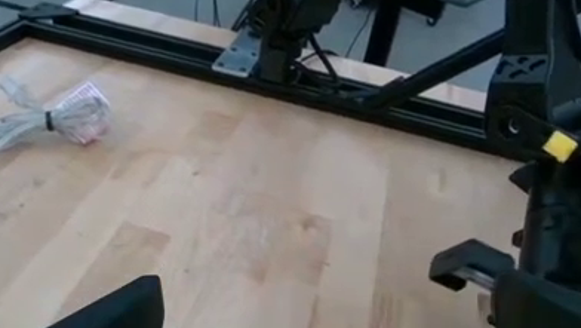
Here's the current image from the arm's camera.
Length of the straight line joining pixel [497, 104] and pixel [74, 52] in cm? Roughly is fine.
Answer: 55 centimeters
Camera distance of pixel [378, 18] in cm? Roughly is fine.
Answer: 157 centimeters
Pixel [28, 316] or pixel [74, 52], which one's closer?
Answer: Pixel [28, 316]
the depth at pixel [103, 30] in cm? Roughly is fine.
Answer: 70 centimeters
depth from camera for pixel [263, 207]
Answer in cm. Roughly is fine.
Answer: 48 centimeters
